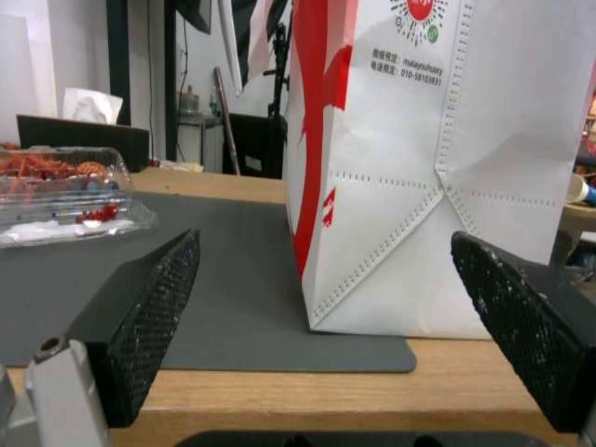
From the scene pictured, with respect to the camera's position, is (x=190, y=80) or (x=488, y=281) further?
(x=190, y=80)

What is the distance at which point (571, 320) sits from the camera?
0.07 meters

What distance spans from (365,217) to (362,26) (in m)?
0.10

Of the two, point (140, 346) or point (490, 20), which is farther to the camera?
point (490, 20)

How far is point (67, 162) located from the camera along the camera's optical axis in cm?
48.7

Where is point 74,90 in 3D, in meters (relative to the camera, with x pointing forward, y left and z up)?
(0.687, 0.519, 0.226)

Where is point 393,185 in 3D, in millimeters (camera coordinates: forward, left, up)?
(219, -69, 20)

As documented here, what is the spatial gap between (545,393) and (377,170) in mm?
153

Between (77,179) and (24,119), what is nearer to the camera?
(77,179)

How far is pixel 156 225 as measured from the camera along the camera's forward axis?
1.323 ft

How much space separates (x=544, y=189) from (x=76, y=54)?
101.7cm

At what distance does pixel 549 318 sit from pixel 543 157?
0.20m

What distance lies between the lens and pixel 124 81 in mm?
871

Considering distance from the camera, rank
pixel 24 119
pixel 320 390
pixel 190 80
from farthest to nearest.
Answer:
pixel 190 80, pixel 24 119, pixel 320 390

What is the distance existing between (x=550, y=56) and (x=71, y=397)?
294 mm

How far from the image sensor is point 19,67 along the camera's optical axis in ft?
2.19

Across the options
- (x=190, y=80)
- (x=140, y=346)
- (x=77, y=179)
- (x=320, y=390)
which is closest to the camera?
(x=140, y=346)

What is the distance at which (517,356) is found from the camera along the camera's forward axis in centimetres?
8.6

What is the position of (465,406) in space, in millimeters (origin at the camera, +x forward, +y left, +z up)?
(187, -104, -87)

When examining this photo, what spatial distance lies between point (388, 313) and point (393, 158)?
90 millimetres

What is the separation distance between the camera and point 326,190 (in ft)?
0.71

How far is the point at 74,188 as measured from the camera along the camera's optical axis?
1.407ft

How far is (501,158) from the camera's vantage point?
0.22m
